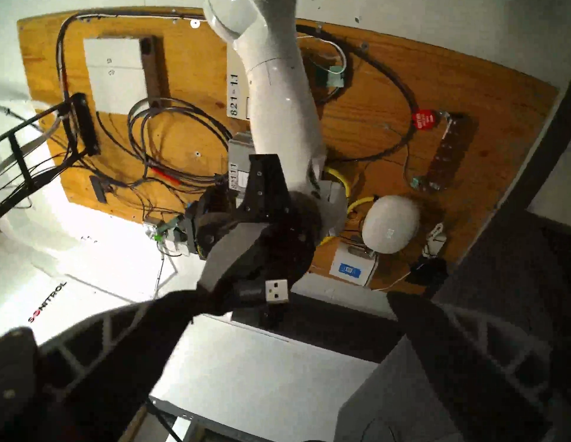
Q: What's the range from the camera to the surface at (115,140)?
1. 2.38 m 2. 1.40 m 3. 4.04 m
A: 2. 1.40 m
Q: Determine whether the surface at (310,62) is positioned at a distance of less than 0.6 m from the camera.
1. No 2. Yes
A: 1. No
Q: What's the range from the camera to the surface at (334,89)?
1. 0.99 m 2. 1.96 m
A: 1. 0.99 m
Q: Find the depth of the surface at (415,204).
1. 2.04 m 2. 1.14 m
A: 2. 1.14 m
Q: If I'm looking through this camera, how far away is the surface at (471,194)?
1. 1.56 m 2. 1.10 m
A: 2. 1.10 m
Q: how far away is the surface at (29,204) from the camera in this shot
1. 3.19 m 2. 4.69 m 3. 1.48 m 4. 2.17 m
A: 4. 2.17 m
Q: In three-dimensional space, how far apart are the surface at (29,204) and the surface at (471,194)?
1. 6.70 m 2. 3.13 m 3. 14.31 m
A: 2. 3.13 m
